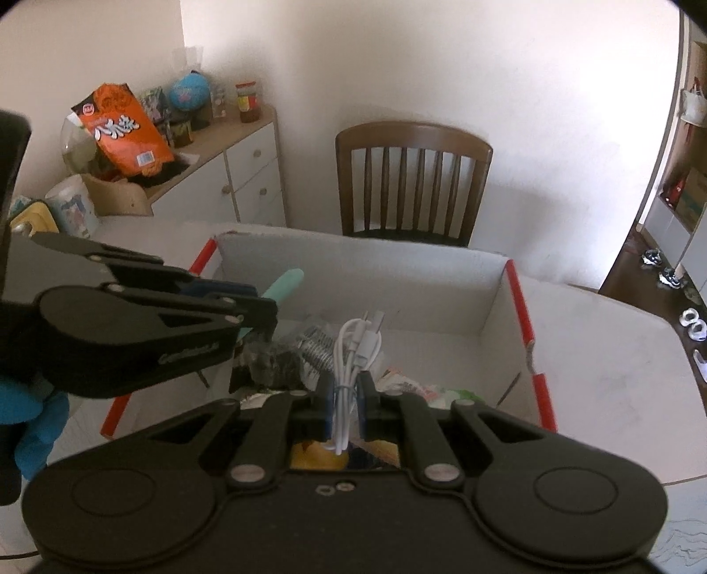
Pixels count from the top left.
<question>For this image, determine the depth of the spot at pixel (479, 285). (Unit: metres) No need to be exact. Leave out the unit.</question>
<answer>0.29</answer>
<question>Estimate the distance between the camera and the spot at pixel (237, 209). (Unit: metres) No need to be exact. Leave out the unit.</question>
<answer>0.92</answer>
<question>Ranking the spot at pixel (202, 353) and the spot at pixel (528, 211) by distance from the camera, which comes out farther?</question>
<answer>spot at pixel (528, 211)</answer>
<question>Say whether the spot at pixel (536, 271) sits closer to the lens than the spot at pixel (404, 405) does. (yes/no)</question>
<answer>no</answer>
